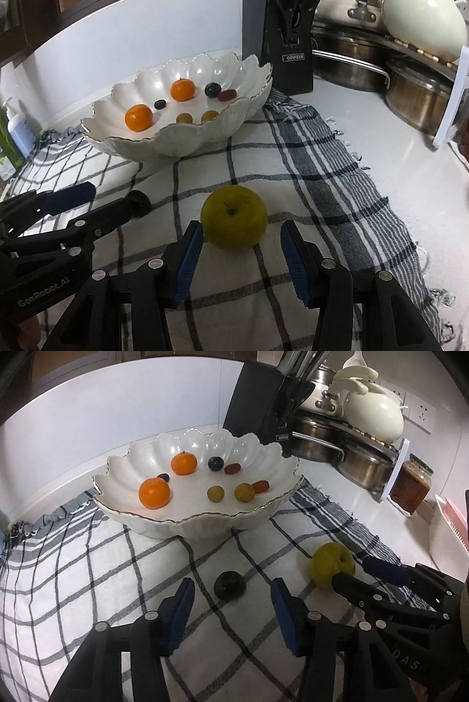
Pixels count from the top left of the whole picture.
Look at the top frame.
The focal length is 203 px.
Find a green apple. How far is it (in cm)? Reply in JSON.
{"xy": [234, 217], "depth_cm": 12.7}
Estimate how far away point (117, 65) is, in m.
0.345
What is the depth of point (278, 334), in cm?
9.9
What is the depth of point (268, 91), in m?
0.213
